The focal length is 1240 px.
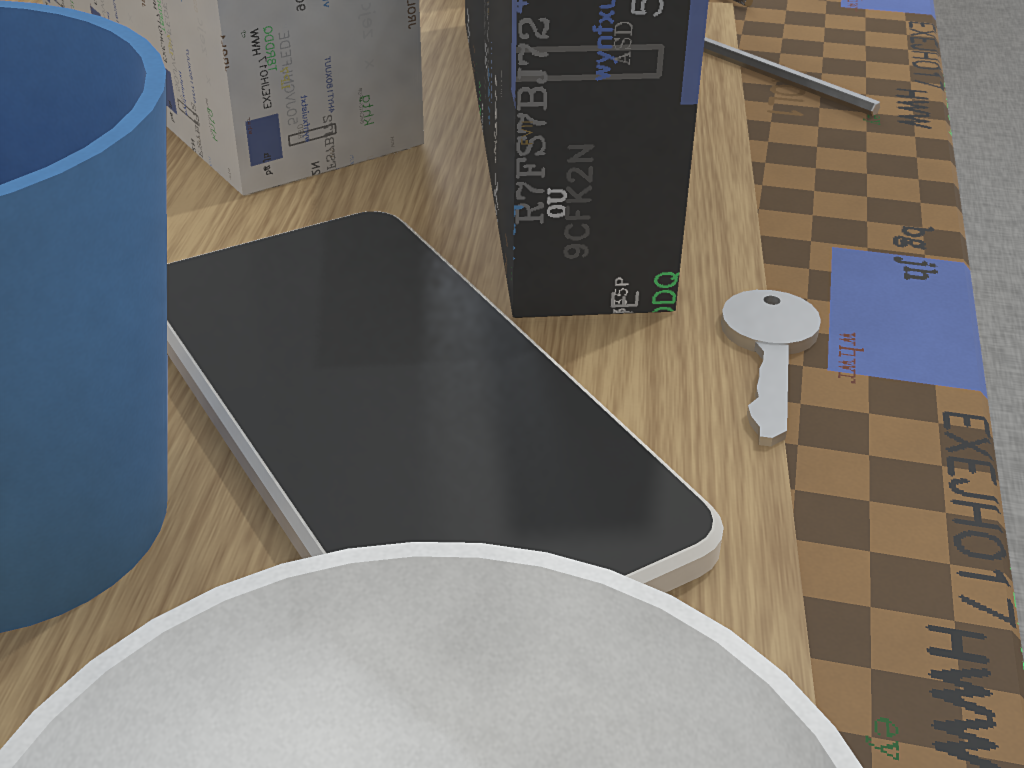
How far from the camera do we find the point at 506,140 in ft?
0.938

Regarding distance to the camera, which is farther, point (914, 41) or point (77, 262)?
point (914, 41)

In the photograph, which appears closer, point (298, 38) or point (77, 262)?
point (77, 262)

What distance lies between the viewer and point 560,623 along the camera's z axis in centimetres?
17.8

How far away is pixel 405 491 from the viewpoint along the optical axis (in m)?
0.230

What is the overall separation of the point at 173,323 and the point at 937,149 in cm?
22.9

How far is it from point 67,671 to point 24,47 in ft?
0.354

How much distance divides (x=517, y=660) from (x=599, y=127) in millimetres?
127

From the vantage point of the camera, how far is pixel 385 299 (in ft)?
0.927

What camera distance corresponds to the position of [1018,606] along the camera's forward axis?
46.90 inches

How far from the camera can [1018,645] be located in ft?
0.704

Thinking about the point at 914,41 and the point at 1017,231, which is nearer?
the point at 914,41

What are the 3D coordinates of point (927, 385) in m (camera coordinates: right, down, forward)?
(0.091, 0.000, 0.273)

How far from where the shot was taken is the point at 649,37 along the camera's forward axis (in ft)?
0.831

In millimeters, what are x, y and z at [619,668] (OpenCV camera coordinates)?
(15, 40, 175)

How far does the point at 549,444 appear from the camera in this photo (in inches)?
9.50

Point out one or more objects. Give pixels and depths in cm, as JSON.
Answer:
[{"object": "key", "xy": [773, 341], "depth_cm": 27.9}]

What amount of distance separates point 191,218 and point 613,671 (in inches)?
7.91
